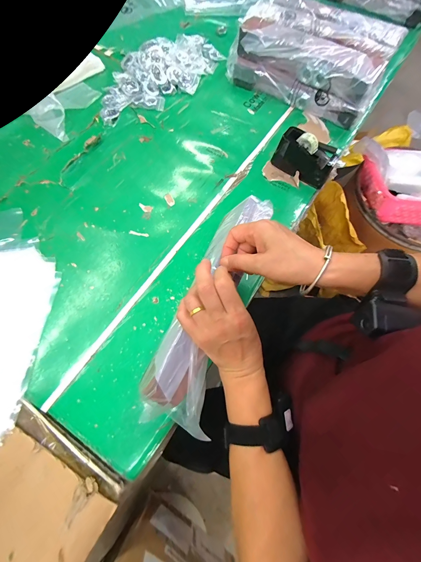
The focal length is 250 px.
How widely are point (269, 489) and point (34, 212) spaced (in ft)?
1.774

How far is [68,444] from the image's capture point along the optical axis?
335 millimetres

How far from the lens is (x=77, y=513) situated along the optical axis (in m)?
0.300

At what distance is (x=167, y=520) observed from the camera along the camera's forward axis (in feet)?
1.459

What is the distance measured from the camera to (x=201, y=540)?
1.500 ft

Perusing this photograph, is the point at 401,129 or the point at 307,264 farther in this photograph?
the point at 401,129

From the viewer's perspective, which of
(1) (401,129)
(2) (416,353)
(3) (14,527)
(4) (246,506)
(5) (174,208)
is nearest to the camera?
(2) (416,353)

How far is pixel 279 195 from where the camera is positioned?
0.494 meters

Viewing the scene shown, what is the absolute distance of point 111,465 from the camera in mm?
333

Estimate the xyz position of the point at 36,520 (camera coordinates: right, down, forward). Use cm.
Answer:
(-20.5, 28.2, 29.9)

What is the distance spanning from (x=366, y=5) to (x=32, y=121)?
964 millimetres

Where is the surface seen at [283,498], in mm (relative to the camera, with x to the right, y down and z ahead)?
(77, 228, 267)

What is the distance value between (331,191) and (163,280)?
579 millimetres

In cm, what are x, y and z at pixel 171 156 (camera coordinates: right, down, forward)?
(-8.0, -25.4, 51.9)

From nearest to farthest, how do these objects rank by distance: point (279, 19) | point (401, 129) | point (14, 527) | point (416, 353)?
1. point (416, 353)
2. point (14, 527)
3. point (279, 19)
4. point (401, 129)

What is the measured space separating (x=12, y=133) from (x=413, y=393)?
753mm

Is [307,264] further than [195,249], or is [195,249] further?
[195,249]

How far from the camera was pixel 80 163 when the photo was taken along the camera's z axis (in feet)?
1.623

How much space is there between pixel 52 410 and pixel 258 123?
2.113 ft

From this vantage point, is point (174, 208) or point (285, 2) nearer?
point (174, 208)

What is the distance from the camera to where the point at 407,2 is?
67.6 cm

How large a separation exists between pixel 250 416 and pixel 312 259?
195 millimetres

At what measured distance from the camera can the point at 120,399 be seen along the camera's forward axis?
1.179 feet
